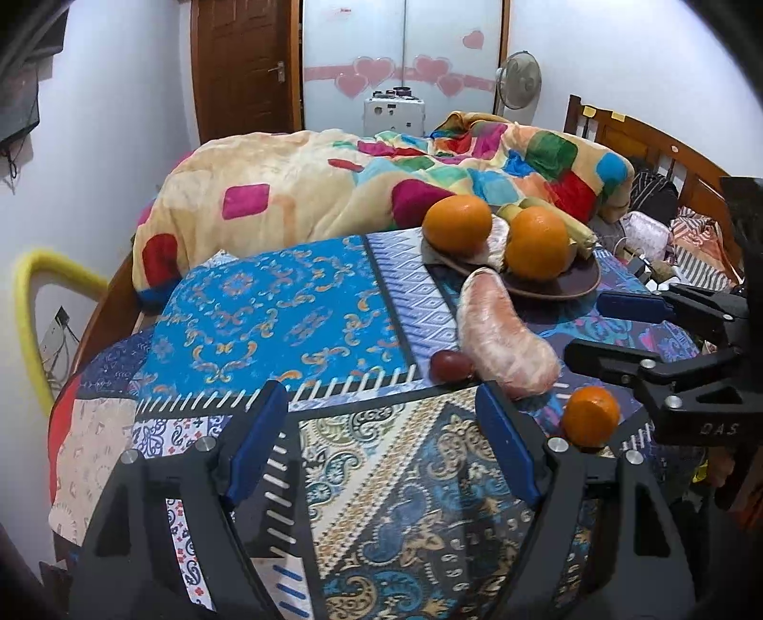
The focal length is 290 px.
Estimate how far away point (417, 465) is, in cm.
13.6
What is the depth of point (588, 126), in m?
1.091
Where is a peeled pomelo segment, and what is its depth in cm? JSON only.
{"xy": [501, 341], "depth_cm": 16.8}
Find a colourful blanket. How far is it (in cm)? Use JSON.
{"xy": [334, 191], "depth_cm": 49.8}
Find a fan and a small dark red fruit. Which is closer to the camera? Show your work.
Fan: pixel (518, 81), depth ≈ 123.1 cm
Small dark red fruit: pixel (451, 366), depth ≈ 17.0 cm
Comparison: 17.0 < 123.1
Closer: small dark red fruit
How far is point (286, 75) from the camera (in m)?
1.759
